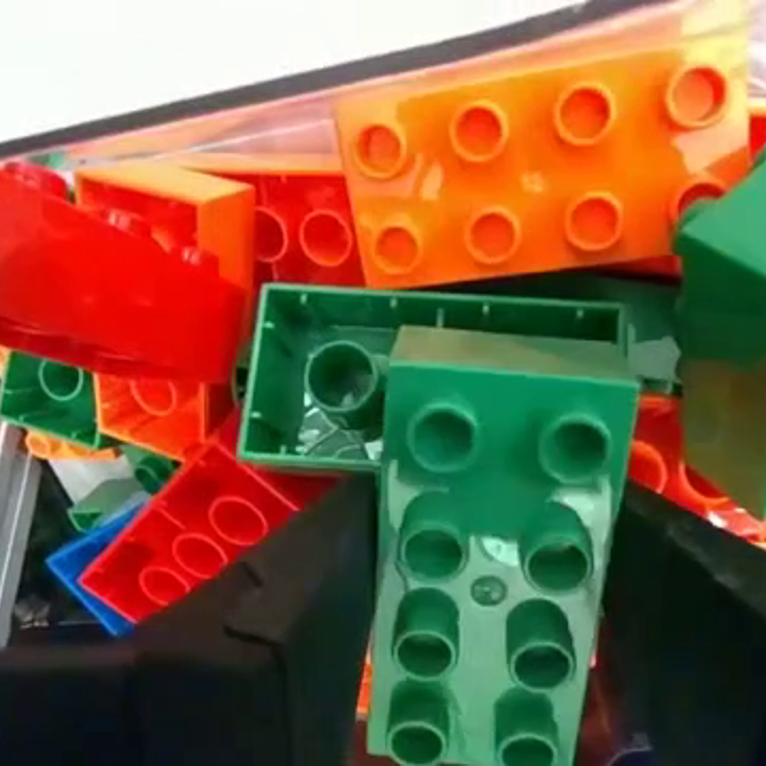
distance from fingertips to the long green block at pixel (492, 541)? 17 millimetres
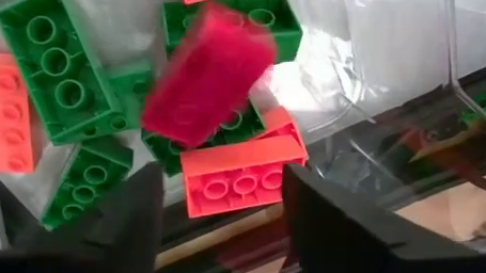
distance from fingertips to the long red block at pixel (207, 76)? 39 millimetres
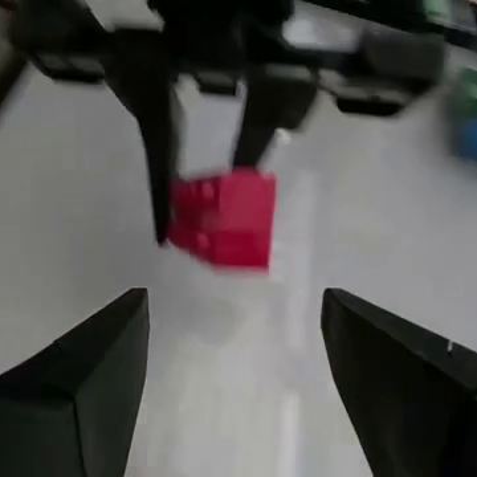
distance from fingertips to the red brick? 49 millimetres
